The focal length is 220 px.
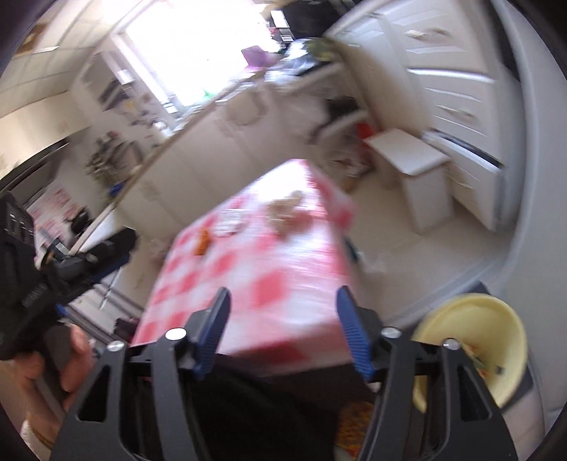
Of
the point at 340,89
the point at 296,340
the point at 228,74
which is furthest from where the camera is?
the point at 228,74

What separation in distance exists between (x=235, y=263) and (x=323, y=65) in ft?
3.15

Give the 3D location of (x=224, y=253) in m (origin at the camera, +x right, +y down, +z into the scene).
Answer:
(-0.125, 0.033, 0.451)

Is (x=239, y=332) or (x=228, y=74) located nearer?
(x=239, y=332)

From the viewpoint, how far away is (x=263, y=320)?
0.853 feet

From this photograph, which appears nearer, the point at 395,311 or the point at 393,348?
the point at 393,348

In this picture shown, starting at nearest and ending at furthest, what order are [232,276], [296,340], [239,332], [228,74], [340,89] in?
[296,340]
[239,332]
[232,276]
[340,89]
[228,74]

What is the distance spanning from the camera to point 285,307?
25.7 cm

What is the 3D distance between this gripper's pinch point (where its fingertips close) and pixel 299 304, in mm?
127

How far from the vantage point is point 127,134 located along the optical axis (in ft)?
4.93

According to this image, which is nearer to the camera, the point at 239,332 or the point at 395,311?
the point at 239,332

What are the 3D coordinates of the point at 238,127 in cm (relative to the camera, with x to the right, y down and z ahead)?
(-26.8, -65.5, 116.7)

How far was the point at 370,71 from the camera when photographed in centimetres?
67.2

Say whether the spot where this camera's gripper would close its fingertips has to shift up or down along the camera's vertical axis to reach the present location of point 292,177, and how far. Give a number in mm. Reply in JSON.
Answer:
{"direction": "up", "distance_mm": 183}

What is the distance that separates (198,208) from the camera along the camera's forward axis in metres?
1.50

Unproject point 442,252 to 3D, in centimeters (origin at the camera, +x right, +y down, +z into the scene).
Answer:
(52.6, 4.8, 58.0)

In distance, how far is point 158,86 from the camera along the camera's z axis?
1378 mm

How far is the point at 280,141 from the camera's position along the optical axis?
1.23m

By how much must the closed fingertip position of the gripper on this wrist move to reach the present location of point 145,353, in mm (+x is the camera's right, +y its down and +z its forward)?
(-55, 9, -65)

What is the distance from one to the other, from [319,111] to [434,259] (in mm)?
806

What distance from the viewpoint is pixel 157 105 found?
141.5 centimetres

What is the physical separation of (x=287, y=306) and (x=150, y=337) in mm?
344

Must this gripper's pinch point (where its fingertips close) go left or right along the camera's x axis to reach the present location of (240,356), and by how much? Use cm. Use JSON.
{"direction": "left", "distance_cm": 5.4}

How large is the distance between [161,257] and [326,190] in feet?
4.66

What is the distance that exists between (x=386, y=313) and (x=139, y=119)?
225.6cm

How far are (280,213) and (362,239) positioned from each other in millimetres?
549

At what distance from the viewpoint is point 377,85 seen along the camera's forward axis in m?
0.71
